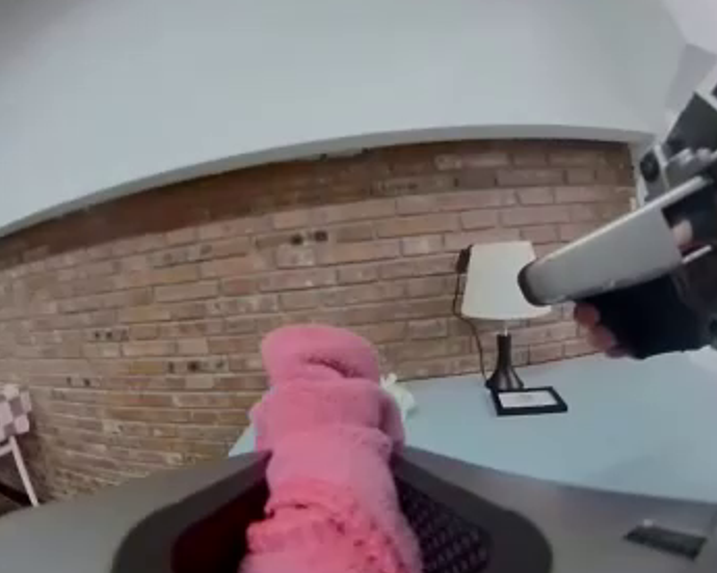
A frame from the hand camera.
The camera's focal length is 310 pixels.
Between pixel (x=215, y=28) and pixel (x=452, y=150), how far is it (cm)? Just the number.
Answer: 77.1
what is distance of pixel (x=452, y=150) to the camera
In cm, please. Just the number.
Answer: 85.7
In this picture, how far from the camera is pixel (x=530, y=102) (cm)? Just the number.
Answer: 71.6
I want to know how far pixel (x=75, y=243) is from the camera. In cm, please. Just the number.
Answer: 86.0
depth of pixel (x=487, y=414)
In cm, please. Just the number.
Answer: 63.9
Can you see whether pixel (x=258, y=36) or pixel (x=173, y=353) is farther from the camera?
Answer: pixel (x=173, y=353)
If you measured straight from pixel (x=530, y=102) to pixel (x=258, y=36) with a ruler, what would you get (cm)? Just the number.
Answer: 74.1
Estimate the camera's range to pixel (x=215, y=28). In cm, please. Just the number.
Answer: 69.5
